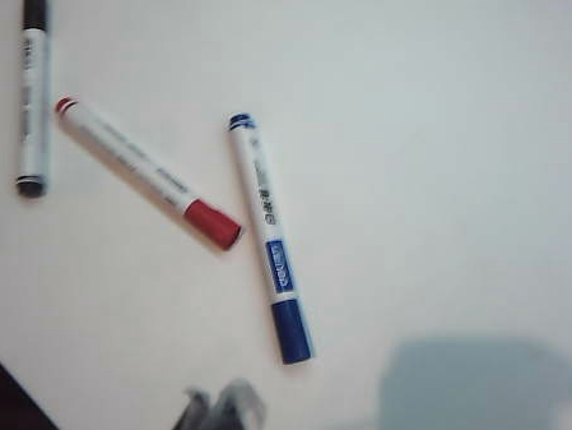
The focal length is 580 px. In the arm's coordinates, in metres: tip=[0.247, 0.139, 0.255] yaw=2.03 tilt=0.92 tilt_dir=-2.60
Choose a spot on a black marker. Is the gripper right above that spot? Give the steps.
Black marker: at (31, 183)
Spot straight below the gripper: (298, 396)
Gap right in the picture ≈ -0.162 m
Gap up in the picture ≈ 0.116 m
Picture right, in the arm's axes = (cos(yaw), sin(yaw)) = (cos(2.03), sin(2.03)) = (-0.443, 0.896)
Picture up, in the arm's axes = (-sin(yaw), cos(yaw)) = (-0.896, -0.443)
Move = gap right × picture right + gap up × picture up = -0.162 × (-0.443, 0.896) + 0.116 × (-0.896, -0.443) = (-0.032, -0.197) m
Goal = tip + move = (0.247, 0.139) + (-0.032, -0.197) = (0.215, -0.058) m
Length of the move = √((-0.032)² + (-0.197)²) = 0.200 m
Lined up (within 0.02 m)? 0.200 ≥ 0.02, so no
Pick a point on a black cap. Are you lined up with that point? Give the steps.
Black cap: at (35, 10)
Spot straight below the gripper: (298, 396)
Gap right in the picture ≈ -0.178 m
Gap up in the picture ≈ 0.238 m
Picture right, in the arm's axes = (cos(yaw), sin(yaw)) = (cos(2.03), sin(2.03)) = (-0.443, 0.896)
Picture up, in the arm's axes = (-sin(yaw), cos(yaw)) = (-0.896, -0.443)
Move = gap right × picture right + gap up × picture up = -0.178 × (-0.443, 0.896) + 0.238 × (-0.896, -0.443) = (-0.134, -0.265) m
Goal = tip + move = (0.247, 0.139) + (-0.134, -0.265) = (0.113, -0.126) m
Length of the move = √((-0.134)² + (-0.265)²) = 0.297 m
Lined up (within 0.02 m)? 0.297 ≥ 0.02, so no
